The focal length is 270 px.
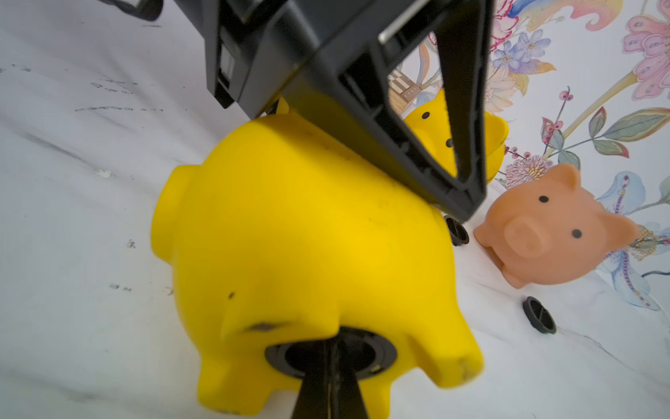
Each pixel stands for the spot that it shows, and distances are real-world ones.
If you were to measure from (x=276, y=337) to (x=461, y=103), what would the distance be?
0.086m

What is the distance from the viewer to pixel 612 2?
1.350 ft

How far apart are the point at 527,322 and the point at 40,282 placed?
36.3 cm

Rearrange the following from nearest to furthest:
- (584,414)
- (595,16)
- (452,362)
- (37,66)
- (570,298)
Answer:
(452,362)
(37,66)
(584,414)
(570,298)
(595,16)

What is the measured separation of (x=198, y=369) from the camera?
0.114m

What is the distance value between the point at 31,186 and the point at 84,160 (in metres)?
0.025

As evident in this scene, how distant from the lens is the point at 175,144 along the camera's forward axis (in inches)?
6.98

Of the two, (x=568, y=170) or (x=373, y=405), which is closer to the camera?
(x=373, y=405)

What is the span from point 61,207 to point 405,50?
0.531 ft

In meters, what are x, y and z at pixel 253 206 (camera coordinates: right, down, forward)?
(-0.023, -0.001, 0.073)

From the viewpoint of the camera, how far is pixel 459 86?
0.082m

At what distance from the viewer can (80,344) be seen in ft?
0.326

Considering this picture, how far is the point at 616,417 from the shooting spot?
10.04 inches

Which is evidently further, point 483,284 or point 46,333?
point 483,284

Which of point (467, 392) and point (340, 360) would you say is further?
point (467, 392)

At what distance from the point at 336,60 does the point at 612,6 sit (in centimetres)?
60.8

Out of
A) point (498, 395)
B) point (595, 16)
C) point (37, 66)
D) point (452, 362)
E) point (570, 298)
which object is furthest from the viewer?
point (595, 16)

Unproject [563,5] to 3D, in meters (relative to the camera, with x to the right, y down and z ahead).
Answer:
(0.369, -0.306, 0.437)

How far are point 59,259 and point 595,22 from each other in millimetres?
681

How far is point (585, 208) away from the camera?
25.0 cm

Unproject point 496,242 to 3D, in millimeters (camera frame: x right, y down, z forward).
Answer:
(175, 33, 295)

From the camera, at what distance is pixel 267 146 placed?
0.252 ft

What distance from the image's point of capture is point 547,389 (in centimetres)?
22.7
